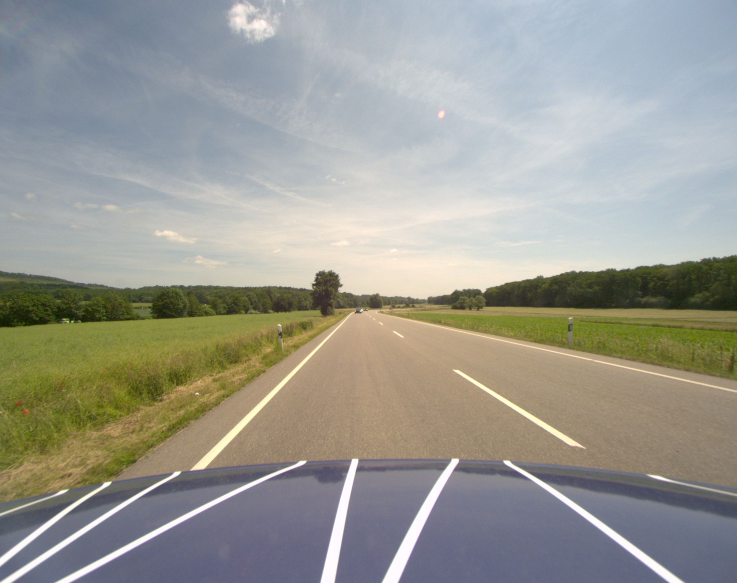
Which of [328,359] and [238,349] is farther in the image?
[238,349]

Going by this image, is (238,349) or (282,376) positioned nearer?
(282,376)

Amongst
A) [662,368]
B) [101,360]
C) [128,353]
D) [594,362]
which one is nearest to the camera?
[662,368]

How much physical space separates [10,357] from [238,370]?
27.7ft

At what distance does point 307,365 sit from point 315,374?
1.35m

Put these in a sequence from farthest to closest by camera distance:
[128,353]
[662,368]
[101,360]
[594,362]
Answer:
[128,353] > [101,360] > [594,362] > [662,368]

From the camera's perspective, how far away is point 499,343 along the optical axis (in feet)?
41.7

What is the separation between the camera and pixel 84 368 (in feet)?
25.3

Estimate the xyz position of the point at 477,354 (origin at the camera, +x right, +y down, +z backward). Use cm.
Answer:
(363, 212, -994)

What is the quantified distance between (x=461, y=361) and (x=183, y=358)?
832 cm

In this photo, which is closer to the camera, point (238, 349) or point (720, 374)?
point (720, 374)

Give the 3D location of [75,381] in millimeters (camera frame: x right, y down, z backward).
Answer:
(-6459, 1973, -6133)

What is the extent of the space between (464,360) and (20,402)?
10.2 metres

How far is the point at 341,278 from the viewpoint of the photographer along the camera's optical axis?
211 ft

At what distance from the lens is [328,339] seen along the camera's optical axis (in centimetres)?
1531

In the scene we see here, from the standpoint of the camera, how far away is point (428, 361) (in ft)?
29.1

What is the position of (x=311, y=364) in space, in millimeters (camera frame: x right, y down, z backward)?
(-1704, 2165, -8548)

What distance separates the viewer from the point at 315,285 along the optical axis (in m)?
62.4

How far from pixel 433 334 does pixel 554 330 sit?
83.4ft

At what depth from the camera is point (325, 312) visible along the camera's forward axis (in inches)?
2316

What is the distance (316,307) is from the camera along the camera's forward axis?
6373cm

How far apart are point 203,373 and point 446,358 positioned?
7240 mm

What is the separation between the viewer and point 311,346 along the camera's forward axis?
506 inches
